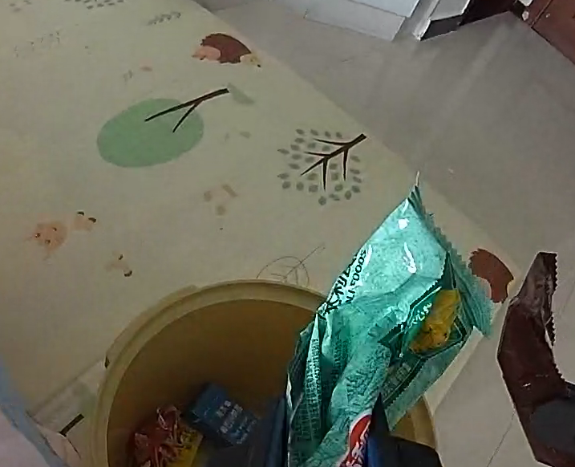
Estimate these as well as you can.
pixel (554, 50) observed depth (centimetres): 196.9
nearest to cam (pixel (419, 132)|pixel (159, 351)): pixel (159, 351)
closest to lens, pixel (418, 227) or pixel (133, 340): pixel (418, 227)
